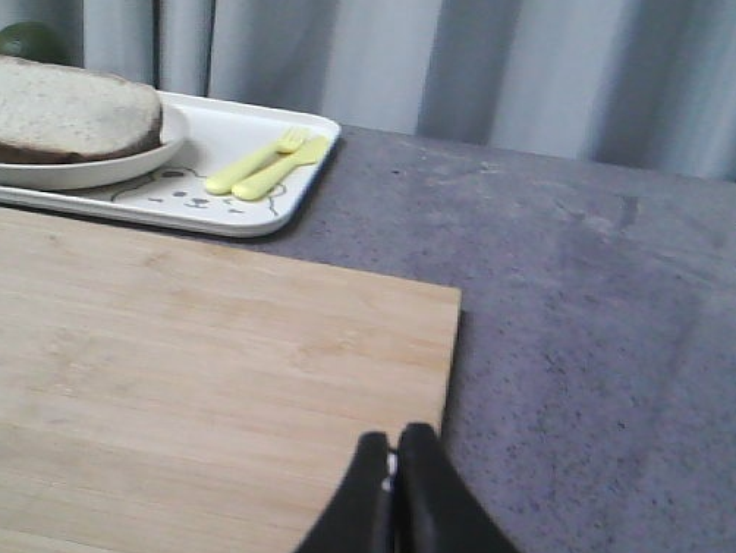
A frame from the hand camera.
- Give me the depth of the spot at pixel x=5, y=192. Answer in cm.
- 48.0 cm
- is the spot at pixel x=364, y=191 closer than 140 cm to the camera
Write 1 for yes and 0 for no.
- 1
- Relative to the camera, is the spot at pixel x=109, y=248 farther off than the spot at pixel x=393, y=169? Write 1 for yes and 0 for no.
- 0
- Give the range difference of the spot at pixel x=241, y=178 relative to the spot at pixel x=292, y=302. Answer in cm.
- 16.8 cm
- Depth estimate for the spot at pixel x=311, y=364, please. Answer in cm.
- 33.8 cm
